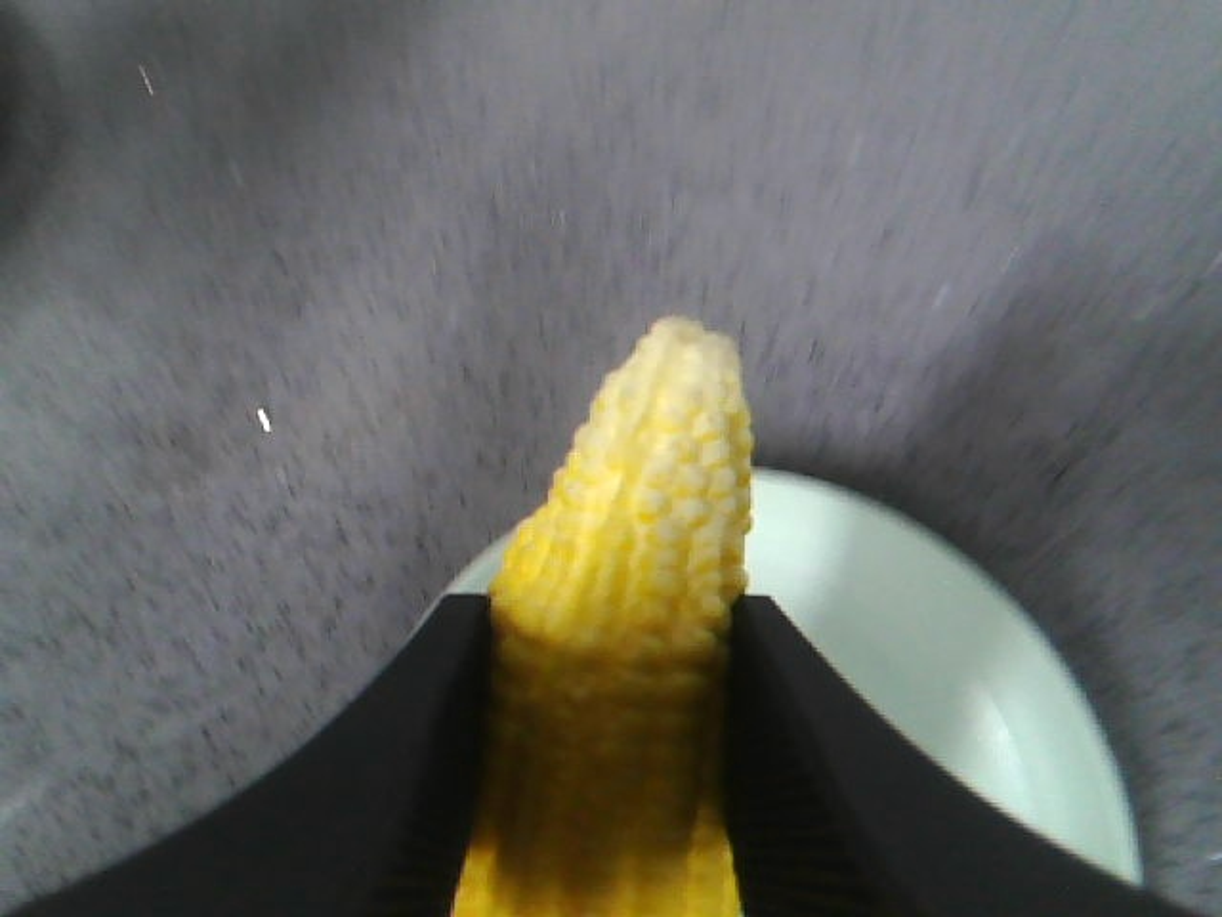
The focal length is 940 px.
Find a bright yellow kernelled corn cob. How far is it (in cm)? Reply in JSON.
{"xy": [621, 577], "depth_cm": 10.4}
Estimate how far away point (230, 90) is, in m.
0.367
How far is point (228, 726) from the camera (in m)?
0.281
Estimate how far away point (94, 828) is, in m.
0.279
